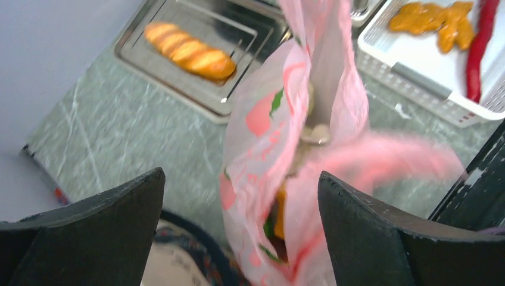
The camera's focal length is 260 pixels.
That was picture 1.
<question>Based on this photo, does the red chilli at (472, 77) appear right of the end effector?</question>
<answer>yes</answer>
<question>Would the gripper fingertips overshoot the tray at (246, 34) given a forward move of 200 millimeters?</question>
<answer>no</answer>
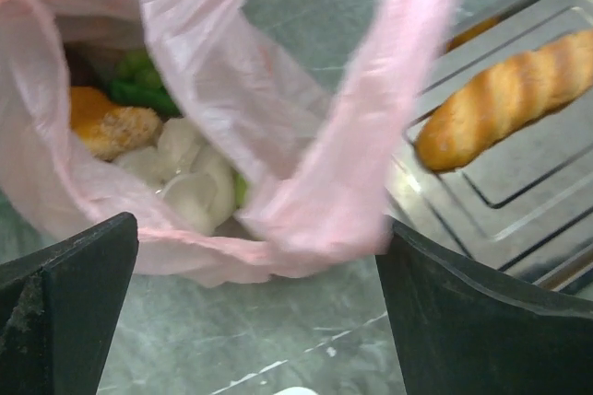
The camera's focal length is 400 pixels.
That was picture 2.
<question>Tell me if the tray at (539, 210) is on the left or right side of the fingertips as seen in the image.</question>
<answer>right</answer>
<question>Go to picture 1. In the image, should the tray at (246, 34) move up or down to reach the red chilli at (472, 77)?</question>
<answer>down</answer>
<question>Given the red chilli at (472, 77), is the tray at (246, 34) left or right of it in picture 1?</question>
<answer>left</answer>
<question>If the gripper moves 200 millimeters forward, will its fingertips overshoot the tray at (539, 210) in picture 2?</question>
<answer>yes</answer>
